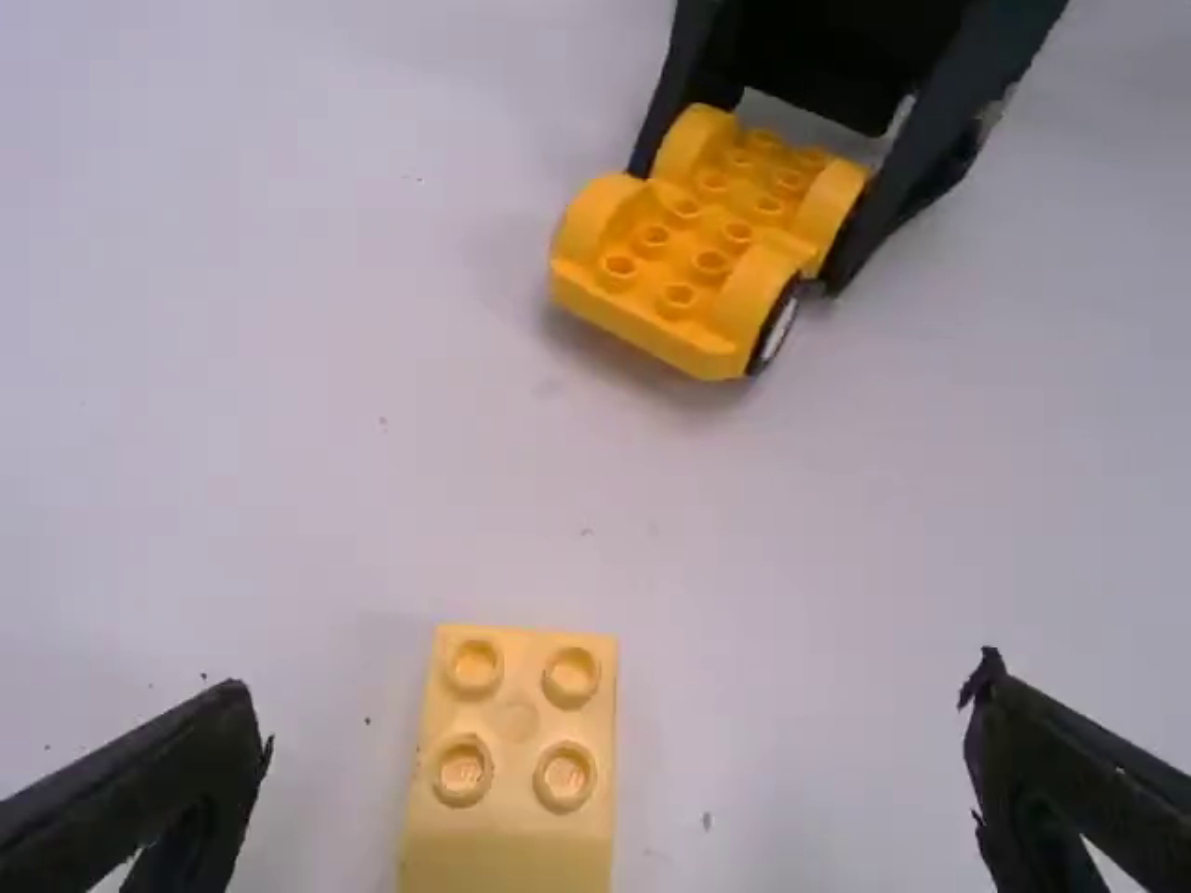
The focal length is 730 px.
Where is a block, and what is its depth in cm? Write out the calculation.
Position in the image: (507, 862)
Opposite edges: (416, 757), (615, 763)
Size in the image = √((615 - 416)² + (763 - 757)²) = 199 px
Real size ≈ 3.1 cm
Distance = focal length · real size / size in the image = 730 · 3.1 / 199 = 11.4 cm
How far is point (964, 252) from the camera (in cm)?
24.0
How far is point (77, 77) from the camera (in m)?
0.227
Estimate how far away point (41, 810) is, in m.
0.062
